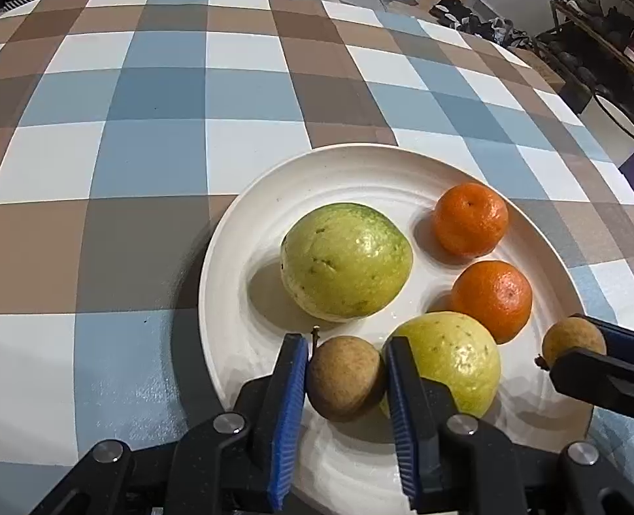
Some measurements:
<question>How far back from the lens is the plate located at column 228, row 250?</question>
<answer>19.6 cm.</answer>
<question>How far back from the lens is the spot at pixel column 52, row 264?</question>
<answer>18.9 cm.</answer>
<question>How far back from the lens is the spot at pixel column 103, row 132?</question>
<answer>25.0 cm.</answer>
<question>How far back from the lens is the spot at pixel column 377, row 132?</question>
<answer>32.4 cm.</answer>
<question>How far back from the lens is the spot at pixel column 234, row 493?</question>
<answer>6.6 cm.</answer>
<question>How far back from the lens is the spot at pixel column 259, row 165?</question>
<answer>26.9 cm.</answer>
